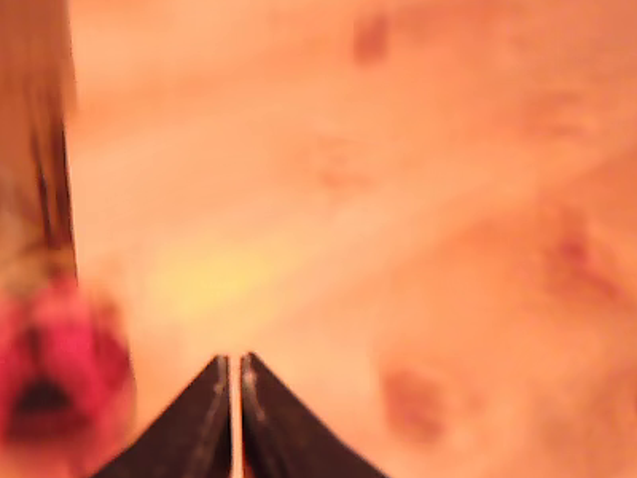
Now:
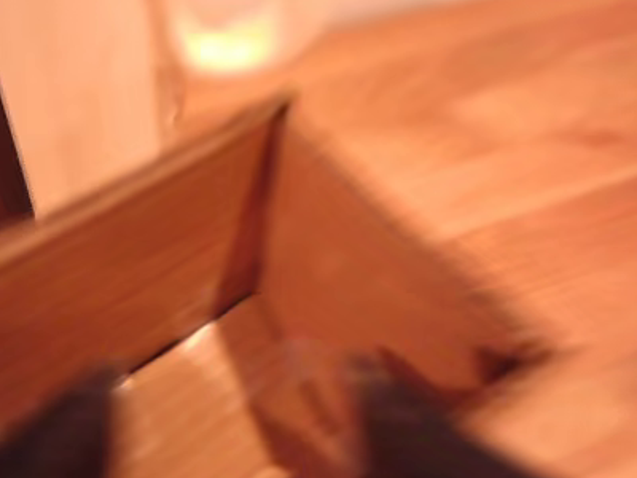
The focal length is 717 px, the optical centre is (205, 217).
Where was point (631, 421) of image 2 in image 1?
[285, 115]
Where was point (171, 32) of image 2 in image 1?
out of view
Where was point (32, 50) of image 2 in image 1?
out of view
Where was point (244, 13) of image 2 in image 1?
out of view
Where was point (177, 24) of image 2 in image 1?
out of view
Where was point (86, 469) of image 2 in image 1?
on the gripper
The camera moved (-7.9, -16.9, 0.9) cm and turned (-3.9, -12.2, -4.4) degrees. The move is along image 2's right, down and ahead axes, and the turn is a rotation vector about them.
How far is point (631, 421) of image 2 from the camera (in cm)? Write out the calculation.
Match in image 1: (285, 115)
Lens distortion: small
Without the rotation = (285, 115) rotated by (3.9, 12.2, 4.4) degrees = (458, 71)
Disparity in y = 71 - 421 = -350 px
Pixels from centre = 71 - 217 = -146 px
Depth = (focal length * move down - pixels from centre * move ahead) / disparity = (717 * (-16.9) - (-146) * 0.9) / (-350) = (-12117.3 - (-131.4)) / (-350) = -11985.9 / (-350) = 34.2 cm
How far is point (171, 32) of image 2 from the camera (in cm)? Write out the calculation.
Match in image 1: out of view, so can't triangulate
Depth ~ 29.5 cm
